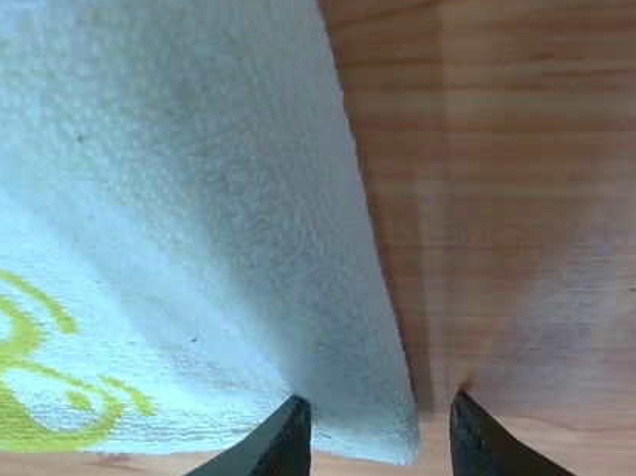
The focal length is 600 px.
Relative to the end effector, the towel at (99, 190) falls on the left.
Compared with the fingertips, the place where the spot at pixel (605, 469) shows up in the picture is lower.
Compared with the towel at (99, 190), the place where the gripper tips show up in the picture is lower.
